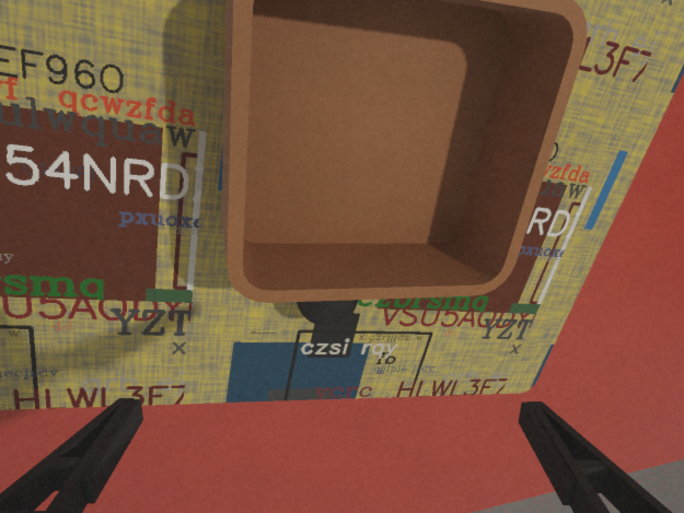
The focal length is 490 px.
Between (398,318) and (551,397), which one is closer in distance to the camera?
(398,318)

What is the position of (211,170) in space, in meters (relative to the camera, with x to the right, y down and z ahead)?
(-0.073, -0.048, 0.271)

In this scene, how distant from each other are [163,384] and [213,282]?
86 millimetres

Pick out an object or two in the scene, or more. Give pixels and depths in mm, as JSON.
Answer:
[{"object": "bin", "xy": [385, 127], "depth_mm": 283}]

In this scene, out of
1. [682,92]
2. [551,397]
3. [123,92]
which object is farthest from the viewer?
[551,397]

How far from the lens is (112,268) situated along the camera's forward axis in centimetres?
28.3

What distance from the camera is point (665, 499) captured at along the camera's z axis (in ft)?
6.959

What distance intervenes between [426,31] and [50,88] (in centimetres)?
19.2

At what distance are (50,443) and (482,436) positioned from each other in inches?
13.82

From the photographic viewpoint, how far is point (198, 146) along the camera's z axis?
264mm

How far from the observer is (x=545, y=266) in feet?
1.215

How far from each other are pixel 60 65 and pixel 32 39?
0.047 ft

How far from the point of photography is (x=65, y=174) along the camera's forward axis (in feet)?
0.831

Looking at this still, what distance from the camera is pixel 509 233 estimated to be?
277 mm

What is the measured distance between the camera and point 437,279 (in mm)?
283

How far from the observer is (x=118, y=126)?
0.249 meters

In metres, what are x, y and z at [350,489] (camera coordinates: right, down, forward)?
(0.008, 0.210, 0.436)

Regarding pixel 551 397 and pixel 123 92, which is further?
pixel 551 397
